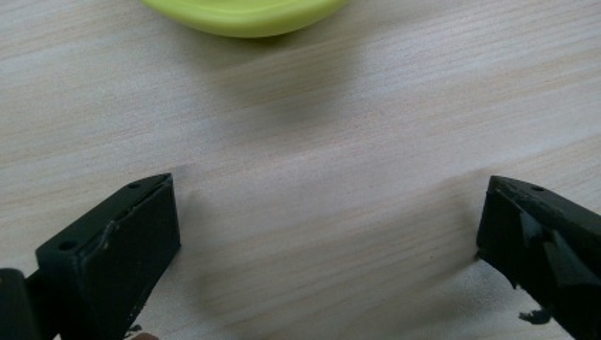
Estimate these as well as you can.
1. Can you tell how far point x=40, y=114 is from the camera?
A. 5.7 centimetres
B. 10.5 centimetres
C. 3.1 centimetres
B.
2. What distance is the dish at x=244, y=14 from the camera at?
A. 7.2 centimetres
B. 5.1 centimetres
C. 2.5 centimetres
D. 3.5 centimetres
A.
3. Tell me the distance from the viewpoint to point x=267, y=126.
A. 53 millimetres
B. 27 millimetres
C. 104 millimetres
C.
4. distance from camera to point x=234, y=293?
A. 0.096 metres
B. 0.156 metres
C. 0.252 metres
A.
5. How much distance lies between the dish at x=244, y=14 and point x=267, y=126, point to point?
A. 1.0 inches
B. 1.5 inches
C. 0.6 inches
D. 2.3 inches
B.
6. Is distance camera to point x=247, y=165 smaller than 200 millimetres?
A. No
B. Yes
B.
